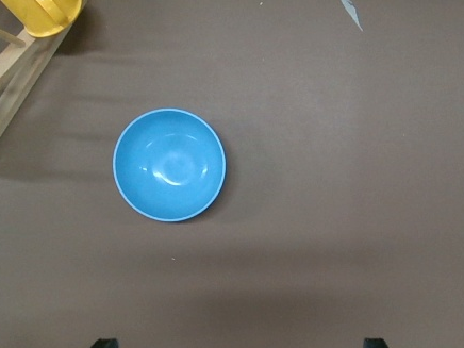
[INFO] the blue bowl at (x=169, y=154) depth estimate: 530 millimetres.
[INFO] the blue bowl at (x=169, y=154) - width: 134 millimetres.
